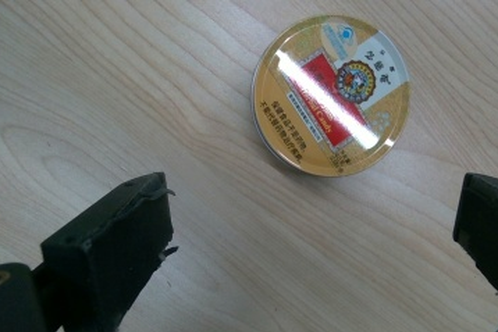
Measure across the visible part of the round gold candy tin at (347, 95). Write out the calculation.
Physical size ≈ 6.8 cm
Endpoints: (252, 95), (408, 95)
Apparent size = 408 − 252 = 156 px
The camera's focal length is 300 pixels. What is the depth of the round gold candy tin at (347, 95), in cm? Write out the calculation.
Depth = focal length × physical size ÷ apparent size = 300 × 6.8 ÷ 156 = 13.1 cm
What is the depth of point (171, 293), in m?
0.152
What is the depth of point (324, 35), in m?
0.126
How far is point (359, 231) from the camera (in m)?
0.161
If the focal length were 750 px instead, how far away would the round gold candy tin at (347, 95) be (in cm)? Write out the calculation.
Depth = focal length × physical size ÷ apparent size = 750 × 6.8 ÷ 156 = 32.7 cm
